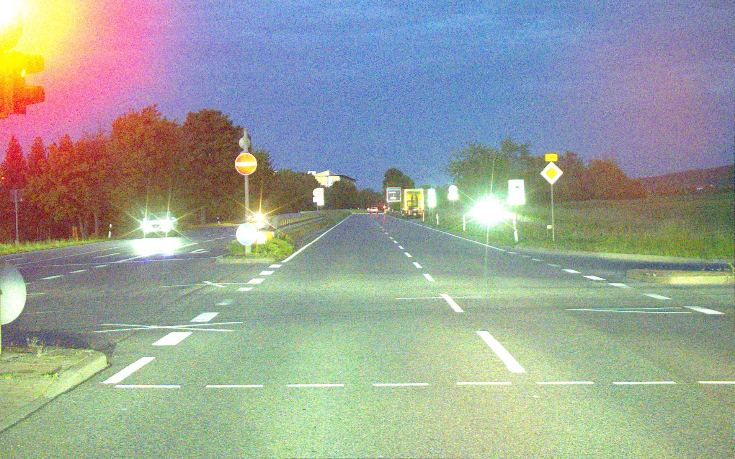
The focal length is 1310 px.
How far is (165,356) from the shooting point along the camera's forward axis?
13.5m

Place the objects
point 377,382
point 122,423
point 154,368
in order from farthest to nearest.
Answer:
1. point 154,368
2. point 377,382
3. point 122,423

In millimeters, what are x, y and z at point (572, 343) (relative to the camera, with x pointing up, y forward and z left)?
(-1326, 14759, -2336)

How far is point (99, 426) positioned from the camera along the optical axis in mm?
9217

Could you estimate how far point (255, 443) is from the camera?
8468 mm

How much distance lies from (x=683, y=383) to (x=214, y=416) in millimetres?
4296

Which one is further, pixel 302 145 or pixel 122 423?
pixel 302 145

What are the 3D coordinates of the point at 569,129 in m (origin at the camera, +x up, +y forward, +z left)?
(3.38, 46.71, -7.28)

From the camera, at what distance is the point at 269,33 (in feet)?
118

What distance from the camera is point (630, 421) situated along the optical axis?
30.5 ft

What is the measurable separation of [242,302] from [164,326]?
4470mm

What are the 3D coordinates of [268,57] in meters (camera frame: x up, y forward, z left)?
(4.59, 36.16, 2.65)

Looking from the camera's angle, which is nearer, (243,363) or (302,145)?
(243,363)

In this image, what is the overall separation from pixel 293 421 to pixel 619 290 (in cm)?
1577

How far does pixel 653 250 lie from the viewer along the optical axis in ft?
125

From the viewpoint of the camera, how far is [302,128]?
3636 centimetres

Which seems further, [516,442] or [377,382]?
[377,382]

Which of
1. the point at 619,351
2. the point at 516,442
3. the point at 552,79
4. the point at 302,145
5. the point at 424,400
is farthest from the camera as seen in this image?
the point at 552,79

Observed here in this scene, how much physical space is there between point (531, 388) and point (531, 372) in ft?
3.78

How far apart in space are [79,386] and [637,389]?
4.68 m

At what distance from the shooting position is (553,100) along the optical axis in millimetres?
46791

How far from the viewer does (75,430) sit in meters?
9.00

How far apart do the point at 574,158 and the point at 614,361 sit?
3436 centimetres
